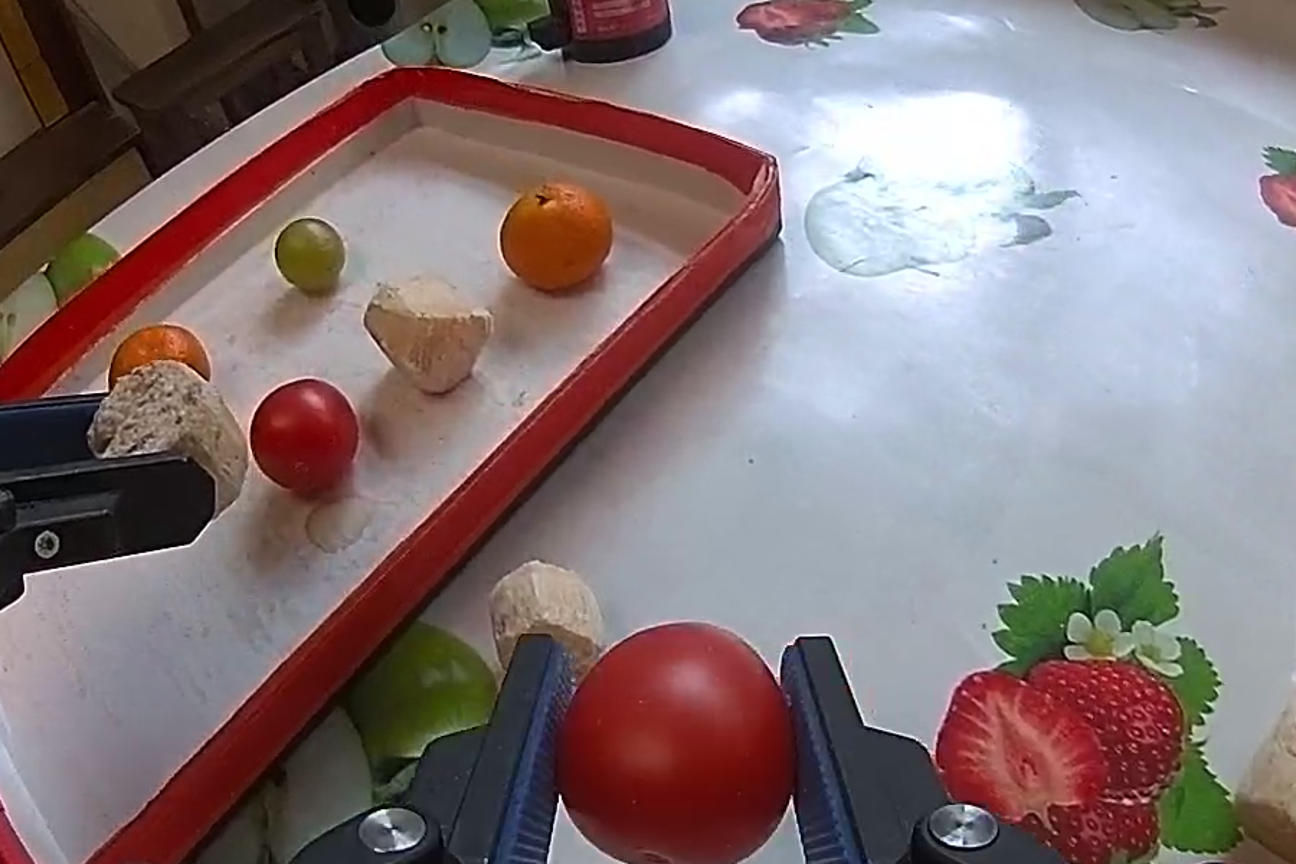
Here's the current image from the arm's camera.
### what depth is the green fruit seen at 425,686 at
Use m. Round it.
0.20 metres

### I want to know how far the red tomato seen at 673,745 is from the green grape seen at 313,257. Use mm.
252 millimetres

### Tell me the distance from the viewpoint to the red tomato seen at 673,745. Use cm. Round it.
9 centimetres

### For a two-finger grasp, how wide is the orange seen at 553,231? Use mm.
35 millimetres

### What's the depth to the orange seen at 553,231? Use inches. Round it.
10 inches

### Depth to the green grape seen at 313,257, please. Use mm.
290 millimetres

